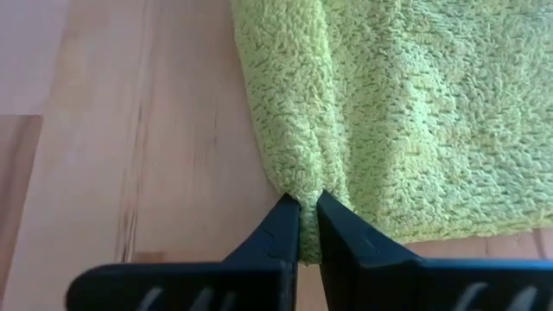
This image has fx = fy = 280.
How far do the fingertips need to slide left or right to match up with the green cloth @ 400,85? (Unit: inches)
1.7 in to the right
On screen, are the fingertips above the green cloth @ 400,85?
no
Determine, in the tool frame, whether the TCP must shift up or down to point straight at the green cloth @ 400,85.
up
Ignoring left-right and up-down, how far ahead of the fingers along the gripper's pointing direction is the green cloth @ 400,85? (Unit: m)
0.027 m
